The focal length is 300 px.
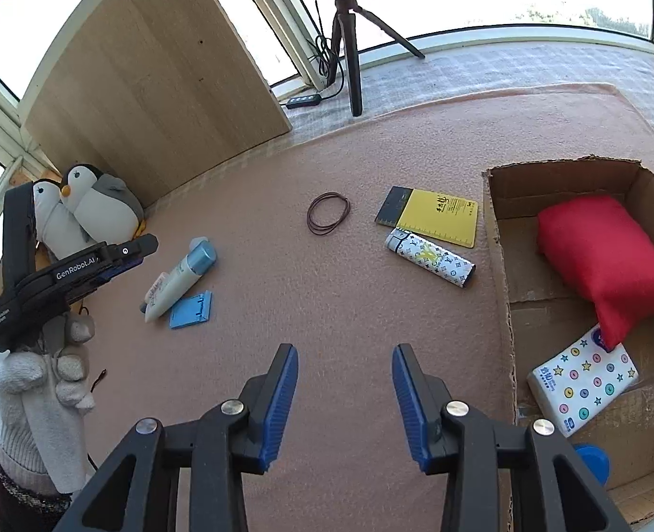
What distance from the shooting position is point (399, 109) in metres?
0.351

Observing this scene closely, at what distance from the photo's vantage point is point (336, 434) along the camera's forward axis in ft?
0.678

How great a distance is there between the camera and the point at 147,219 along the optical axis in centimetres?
52.5

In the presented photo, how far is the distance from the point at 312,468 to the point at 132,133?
1.863 ft

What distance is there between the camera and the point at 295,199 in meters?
0.343

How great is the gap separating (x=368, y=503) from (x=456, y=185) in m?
0.291

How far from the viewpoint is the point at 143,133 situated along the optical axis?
0.415 metres

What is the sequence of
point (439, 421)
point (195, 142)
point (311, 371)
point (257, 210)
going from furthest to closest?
point (195, 142) > point (257, 210) > point (311, 371) > point (439, 421)

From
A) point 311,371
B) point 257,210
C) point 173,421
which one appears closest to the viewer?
point 311,371

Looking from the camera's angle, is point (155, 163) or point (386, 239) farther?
point (155, 163)

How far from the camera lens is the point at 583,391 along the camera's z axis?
0.117m

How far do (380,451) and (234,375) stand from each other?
160mm

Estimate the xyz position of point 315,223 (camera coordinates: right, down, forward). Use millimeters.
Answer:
(-13, -45, 313)

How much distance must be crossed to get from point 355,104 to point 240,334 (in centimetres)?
33.1

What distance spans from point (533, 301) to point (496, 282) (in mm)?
35

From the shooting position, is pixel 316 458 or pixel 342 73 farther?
pixel 342 73

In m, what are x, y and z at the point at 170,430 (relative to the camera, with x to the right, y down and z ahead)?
(-0.046, 0.047, 0.067)

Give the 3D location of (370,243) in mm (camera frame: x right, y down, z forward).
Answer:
(41, -21, 273)

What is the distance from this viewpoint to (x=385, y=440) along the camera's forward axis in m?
0.190

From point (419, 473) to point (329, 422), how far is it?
83mm

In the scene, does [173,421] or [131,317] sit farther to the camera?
[131,317]

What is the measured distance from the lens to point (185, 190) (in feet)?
1.618

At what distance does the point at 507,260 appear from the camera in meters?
0.203
